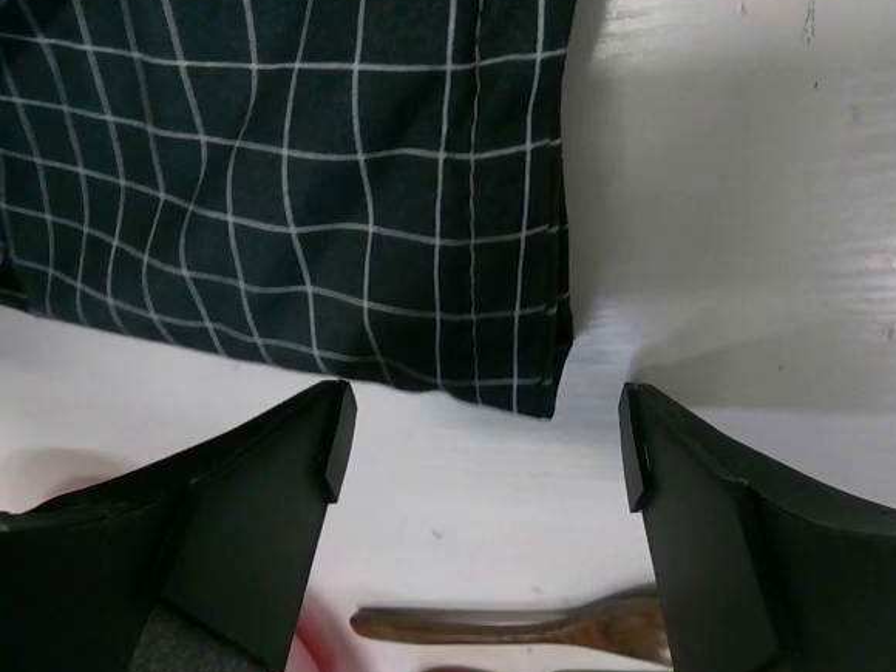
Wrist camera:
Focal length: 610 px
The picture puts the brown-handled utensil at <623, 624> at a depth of 18 cm.
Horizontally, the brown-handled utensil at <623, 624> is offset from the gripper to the right.
